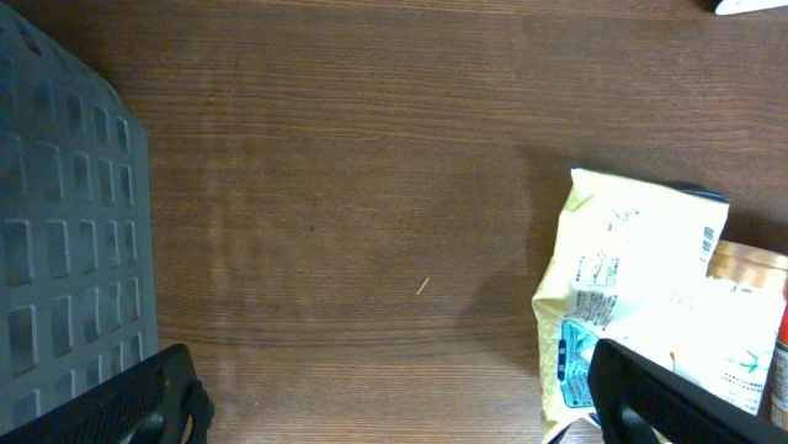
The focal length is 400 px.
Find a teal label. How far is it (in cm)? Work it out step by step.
Location: (579, 341)
Opposite edges: (573, 407), (579, 325)
Size in the image = sqrt((579 - 573)^2 + (407 - 325)^2) = 82 px
Real size: about 5.3 cm
Distance = focal length * real size / size in the image = 400 * 5.3 / 82 = 25.9 cm
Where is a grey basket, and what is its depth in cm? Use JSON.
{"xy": [78, 302], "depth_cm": 21.7}
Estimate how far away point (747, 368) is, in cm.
29.4
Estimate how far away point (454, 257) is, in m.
0.320
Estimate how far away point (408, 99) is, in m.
0.320
